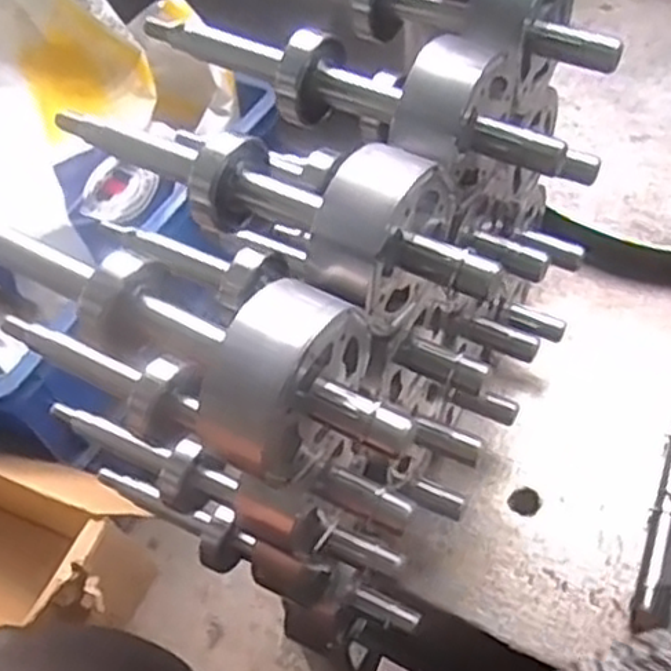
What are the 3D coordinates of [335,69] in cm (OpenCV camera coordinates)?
(0.0, -9.0, 29.7)

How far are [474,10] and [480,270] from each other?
10.1 cm

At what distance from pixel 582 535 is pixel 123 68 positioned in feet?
2.15

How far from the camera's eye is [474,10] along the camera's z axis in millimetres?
289

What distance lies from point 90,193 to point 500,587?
56.0 centimetres

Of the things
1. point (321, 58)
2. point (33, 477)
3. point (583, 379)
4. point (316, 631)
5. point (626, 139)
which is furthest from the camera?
point (33, 477)

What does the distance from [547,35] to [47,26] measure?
706 millimetres

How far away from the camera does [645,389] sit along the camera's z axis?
0.43 m

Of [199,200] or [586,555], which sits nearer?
[199,200]

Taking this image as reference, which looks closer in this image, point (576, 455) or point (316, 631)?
point (316, 631)

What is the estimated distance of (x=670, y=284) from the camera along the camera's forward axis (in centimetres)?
46.9

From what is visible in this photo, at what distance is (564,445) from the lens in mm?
418

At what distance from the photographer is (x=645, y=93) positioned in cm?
52.3

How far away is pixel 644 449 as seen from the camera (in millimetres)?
408

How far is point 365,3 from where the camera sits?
319mm

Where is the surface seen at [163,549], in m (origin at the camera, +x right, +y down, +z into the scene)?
(-0.171, 0.212, 0.873)

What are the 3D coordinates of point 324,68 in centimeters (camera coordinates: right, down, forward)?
(-0.4, -9.1, 29.6)

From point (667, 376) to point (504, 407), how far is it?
0.317 ft

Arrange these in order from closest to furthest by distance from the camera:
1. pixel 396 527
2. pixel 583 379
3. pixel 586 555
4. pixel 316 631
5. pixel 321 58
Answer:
pixel 396 527, pixel 321 58, pixel 316 631, pixel 586 555, pixel 583 379

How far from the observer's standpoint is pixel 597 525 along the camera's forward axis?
0.39 m

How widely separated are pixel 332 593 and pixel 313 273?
152mm

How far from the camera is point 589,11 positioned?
0.57m
